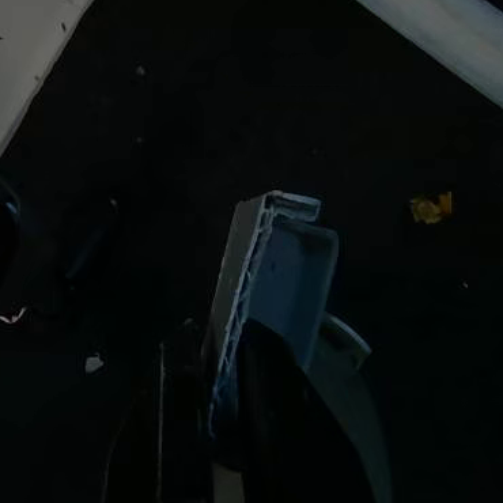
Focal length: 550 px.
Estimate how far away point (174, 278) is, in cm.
64.5
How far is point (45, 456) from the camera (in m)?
0.71
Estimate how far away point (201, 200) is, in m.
0.63
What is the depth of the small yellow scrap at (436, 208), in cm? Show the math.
True span ≈ 4.2 cm
Edge pixels: (411, 212), (453, 206)
Span in pixels = √((453 - 411)² + (212 - 206)²) = 42 px
Depth = focal length · true span / span in pixels = 550 · 4.2 / 42 = 55.0 cm
